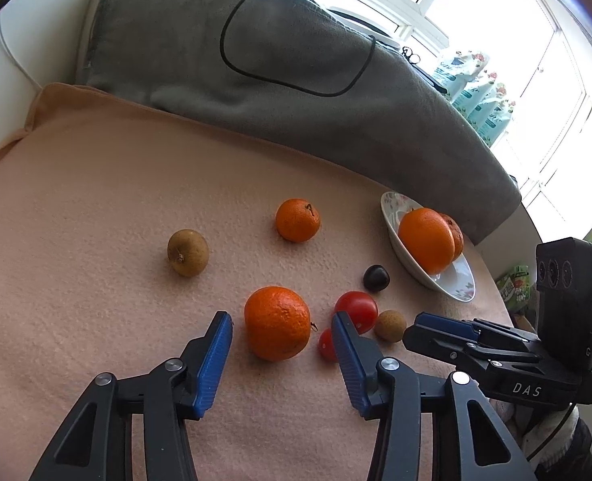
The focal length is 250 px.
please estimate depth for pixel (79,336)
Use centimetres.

8.2

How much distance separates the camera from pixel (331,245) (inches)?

9.0

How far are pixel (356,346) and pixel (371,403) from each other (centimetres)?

2.7

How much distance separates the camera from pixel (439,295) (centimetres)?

26.7

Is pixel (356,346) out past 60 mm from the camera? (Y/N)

Y

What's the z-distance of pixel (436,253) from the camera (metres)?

0.230

